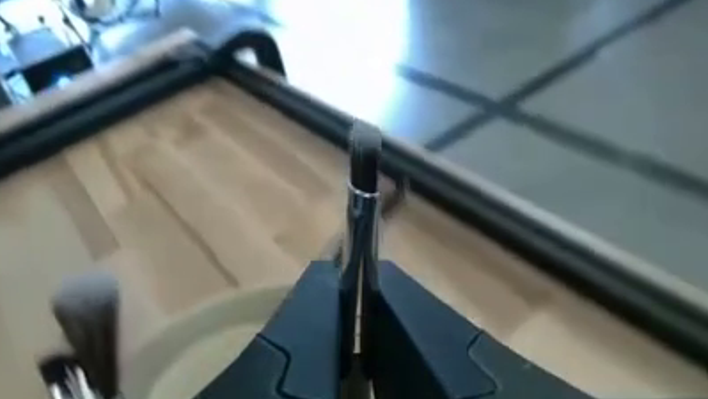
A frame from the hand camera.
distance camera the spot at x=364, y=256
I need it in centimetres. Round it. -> 10 cm
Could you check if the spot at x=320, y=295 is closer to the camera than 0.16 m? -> yep
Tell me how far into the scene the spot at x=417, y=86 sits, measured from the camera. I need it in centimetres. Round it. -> 226 cm
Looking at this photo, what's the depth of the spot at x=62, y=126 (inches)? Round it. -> 23 in
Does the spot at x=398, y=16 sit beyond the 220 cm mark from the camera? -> yep
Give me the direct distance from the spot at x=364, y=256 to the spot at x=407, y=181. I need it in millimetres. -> 318 mm
